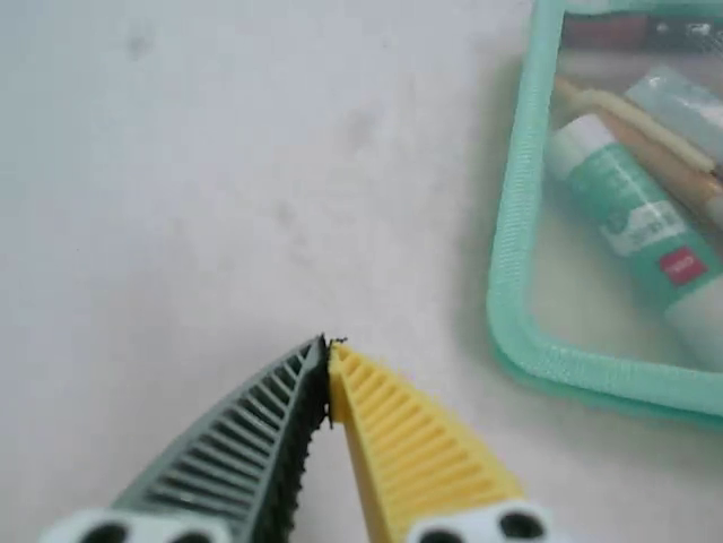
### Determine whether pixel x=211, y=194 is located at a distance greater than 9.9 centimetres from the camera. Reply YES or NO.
YES

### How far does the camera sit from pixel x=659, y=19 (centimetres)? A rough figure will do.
Estimated at 21 centimetres.

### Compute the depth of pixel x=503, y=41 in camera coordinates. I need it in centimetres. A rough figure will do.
Roughly 23 centimetres.

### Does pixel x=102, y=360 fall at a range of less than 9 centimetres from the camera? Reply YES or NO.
NO

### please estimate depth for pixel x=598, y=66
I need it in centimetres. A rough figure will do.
21 centimetres or so.

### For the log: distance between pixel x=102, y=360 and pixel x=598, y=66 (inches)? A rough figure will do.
I'd say 10 inches.

